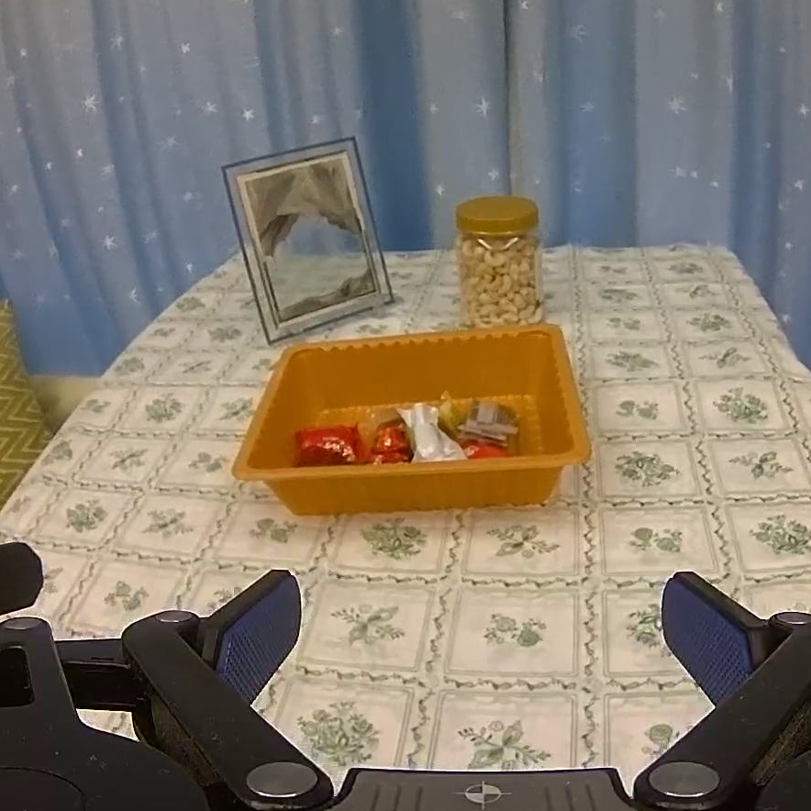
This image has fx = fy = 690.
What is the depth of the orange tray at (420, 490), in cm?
55.3
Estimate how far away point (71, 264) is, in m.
1.18
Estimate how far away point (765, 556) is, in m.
0.47
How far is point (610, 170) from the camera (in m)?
1.00
